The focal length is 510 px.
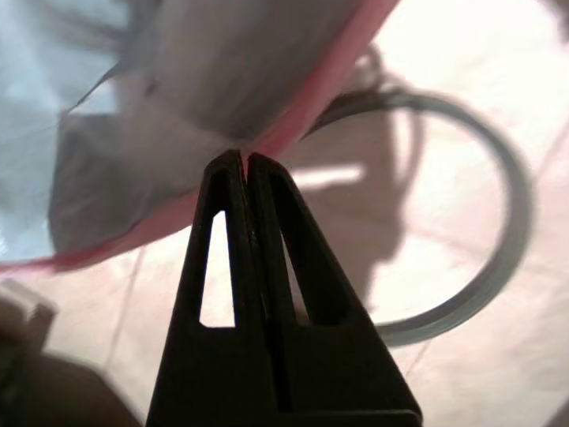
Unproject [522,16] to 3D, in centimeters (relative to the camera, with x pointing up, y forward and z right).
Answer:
(14.6, 40.0, 17.4)

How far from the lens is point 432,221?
478 millimetres

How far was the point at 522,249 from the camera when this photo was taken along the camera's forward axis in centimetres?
49.9

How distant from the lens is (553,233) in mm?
495

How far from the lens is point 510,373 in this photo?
0.57 m

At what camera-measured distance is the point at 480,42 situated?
405 millimetres

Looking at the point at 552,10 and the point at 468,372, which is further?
the point at 468,372

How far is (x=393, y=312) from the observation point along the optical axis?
1.717 ft

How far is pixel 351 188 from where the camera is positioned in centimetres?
45.6

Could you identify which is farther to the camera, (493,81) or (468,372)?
(468,372)

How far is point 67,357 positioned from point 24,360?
0.04m

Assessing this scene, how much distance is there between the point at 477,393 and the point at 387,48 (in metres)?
0.39

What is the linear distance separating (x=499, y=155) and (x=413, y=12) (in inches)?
5.70

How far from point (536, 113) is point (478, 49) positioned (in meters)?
0.07

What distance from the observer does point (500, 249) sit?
49.7 centimetres

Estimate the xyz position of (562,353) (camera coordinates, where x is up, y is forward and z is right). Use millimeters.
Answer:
(-140, 564, 275)

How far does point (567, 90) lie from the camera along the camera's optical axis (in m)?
0.43

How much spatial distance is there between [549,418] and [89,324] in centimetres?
50.7

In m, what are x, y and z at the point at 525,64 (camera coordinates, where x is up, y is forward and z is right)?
(0.115, 0.417, 0.183)

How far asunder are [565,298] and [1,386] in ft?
1.76

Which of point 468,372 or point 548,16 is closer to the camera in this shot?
point 548,16
